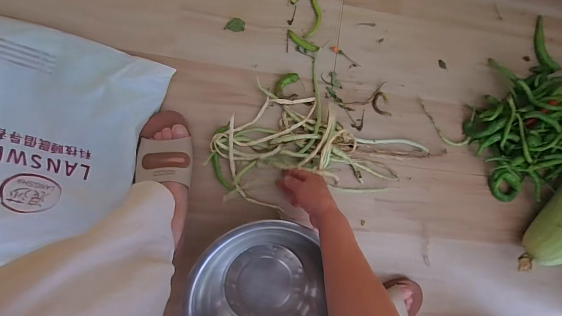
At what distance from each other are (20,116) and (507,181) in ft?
2.934

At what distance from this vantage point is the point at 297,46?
1.927 ft

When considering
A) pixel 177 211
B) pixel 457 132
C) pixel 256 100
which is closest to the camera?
pixel 177 211

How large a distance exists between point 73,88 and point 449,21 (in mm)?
702

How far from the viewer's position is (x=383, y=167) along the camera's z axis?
2.027ft

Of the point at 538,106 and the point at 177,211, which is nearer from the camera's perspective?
the point at 177,211

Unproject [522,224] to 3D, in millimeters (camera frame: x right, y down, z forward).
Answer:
(508, 141, 656)

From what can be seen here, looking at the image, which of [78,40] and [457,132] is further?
[457,132]

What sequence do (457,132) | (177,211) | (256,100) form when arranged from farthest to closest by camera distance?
(457,132)
(256,100)
(177,211)

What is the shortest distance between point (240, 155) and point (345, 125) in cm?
21.0

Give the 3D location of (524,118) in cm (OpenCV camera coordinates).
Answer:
(48.2, -7.8, 61.5)

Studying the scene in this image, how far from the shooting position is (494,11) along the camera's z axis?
2.102 feet

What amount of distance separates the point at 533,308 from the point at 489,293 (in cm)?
11.4

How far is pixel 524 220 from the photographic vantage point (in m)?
0.656

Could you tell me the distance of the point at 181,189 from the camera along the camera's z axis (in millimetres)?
504

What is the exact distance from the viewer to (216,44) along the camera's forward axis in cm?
55.9

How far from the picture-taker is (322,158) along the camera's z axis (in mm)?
574

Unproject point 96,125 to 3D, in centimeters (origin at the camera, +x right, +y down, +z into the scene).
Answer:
(-29.9, -5.3, 50.5)

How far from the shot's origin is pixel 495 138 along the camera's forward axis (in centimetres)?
61.2

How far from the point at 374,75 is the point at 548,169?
1.423 ft

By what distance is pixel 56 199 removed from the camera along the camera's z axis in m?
0.510

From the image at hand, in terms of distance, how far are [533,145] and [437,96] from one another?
19.6 cm

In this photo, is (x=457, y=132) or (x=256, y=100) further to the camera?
(x=457, y=132)
